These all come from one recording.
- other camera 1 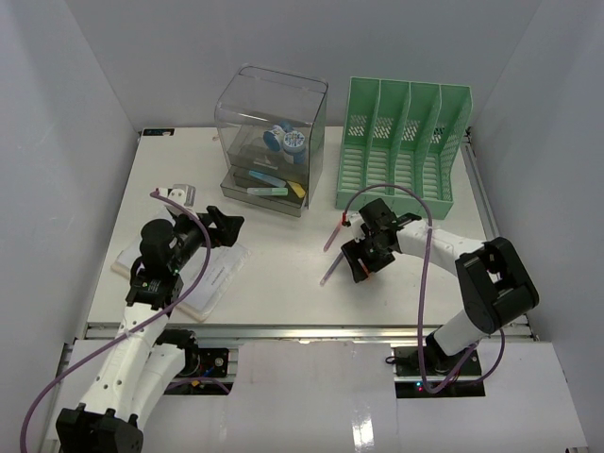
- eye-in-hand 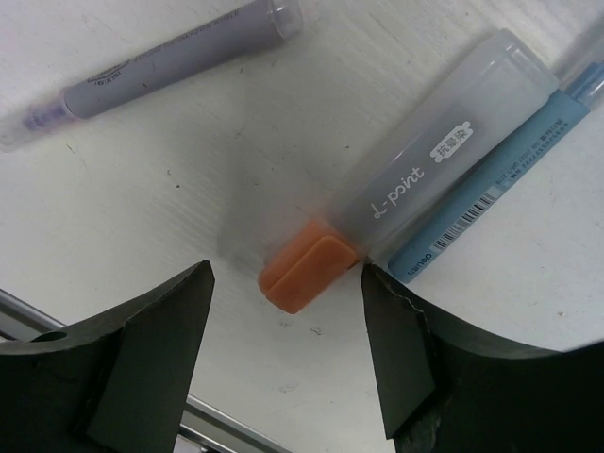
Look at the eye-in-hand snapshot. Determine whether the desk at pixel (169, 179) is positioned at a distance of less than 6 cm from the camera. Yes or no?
no
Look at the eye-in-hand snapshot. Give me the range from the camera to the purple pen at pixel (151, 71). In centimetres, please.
11.2 cm
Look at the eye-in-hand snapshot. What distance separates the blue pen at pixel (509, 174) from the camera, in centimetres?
10.8 cm
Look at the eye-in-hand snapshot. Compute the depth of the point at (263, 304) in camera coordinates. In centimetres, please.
17.1 cm
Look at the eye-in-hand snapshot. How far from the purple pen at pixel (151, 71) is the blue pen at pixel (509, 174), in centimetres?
11.2 cm
